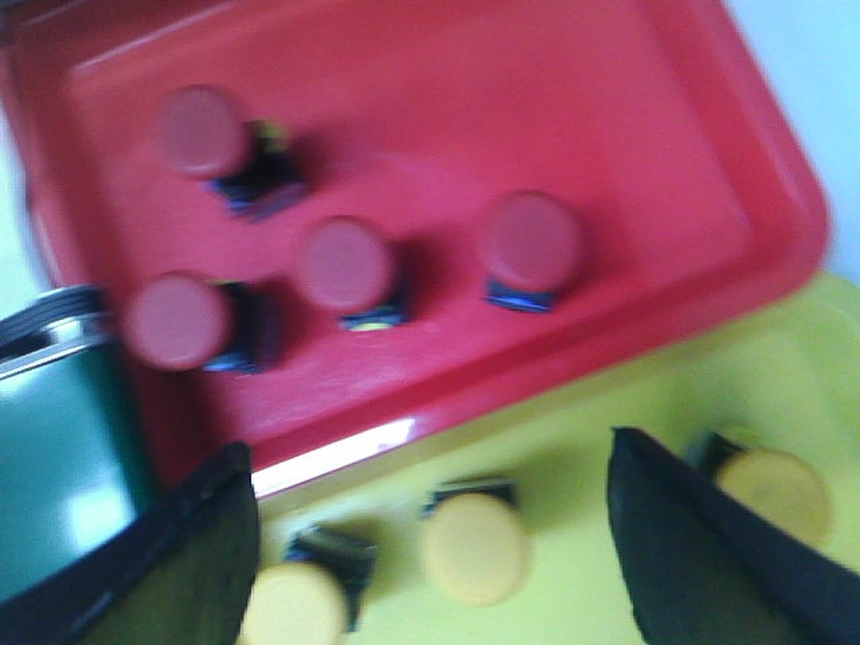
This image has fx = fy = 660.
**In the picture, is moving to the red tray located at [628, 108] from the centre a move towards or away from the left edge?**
Away from.

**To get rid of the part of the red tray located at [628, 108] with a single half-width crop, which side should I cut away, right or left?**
Right.

